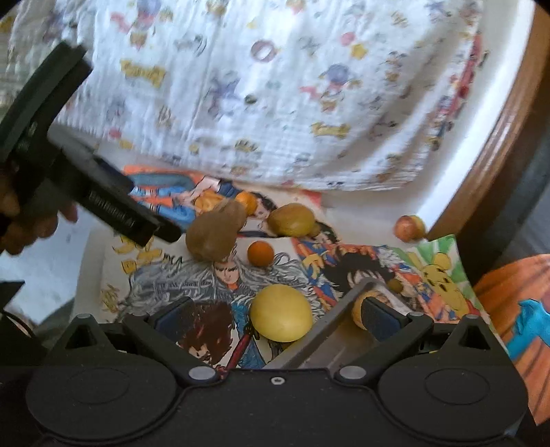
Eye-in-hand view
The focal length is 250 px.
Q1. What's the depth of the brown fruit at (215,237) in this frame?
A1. 275 millimeters from the camera.

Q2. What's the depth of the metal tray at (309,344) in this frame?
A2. 244 millimeters from the camera.

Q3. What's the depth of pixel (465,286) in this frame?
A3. 523 millimeters from the camera.

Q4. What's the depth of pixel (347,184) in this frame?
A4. 495 millimeters from the camera.

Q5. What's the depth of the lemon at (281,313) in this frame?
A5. 223 millimeters from the camera.

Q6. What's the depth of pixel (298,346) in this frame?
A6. 235 millimeters from the camera.

